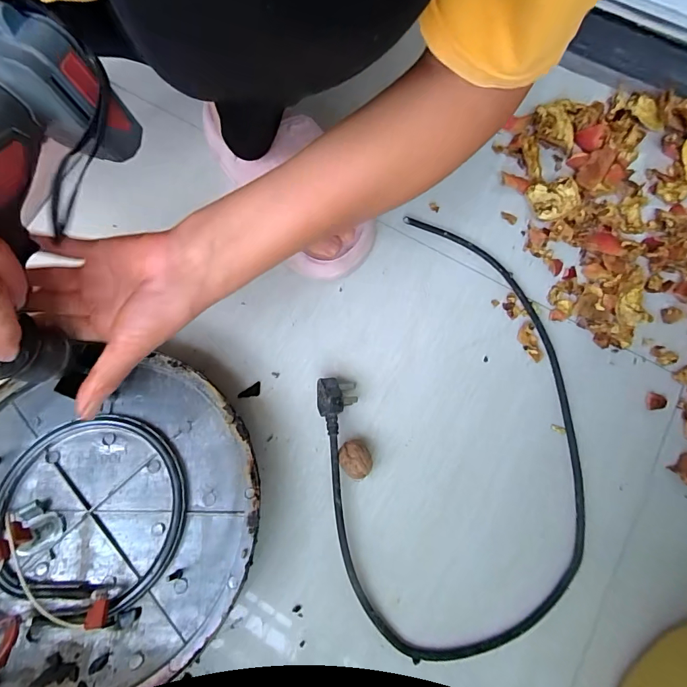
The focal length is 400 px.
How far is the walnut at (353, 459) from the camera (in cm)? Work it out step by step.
Edge pixels: (355, 438), (355, 480)
Physical span ≈ 3.9 cm
Apparent span = 480 - 438 = 42 px
Depth = focal length · physical span / apparent span = 400 · 3.9 / 42 = 37.1 cm
